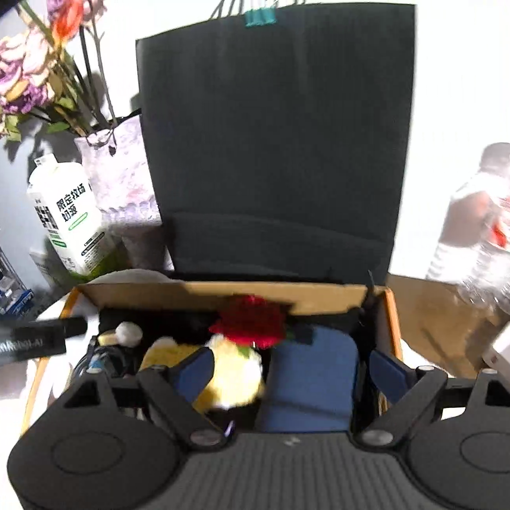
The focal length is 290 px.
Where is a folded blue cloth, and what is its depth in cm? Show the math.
Position in the image: (315, 376)
Edges: (268, 376), (354, 386)
Size in pixels = √((354 − 268)² + (386 − 376)²) = 87 px
Physical size ≈ 6.5 cm
Depth = focal length × physical size ÷ size in pixels = 290 × 6.5 ÷ 87 = 21.7 cm
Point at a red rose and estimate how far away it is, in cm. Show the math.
Position in the image: (252, 325)
Edges: (219, 317), (286, 326)
Size in pixels = √((286 − 219)² + (326 − 317)²) = 68 px
Physical size ≈ 5.5 cm
Depth = focal length × physical size ÷ size in pixels = 290 × 5.5 ÷ 68 = 23.5 cm
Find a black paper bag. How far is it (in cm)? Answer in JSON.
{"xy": [276, 149], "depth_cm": 22.7}
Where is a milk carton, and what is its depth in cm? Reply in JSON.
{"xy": [70, 214], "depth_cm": 30.1}
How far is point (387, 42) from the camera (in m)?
0.136
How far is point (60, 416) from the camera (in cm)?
5.0
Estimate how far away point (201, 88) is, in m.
0.205
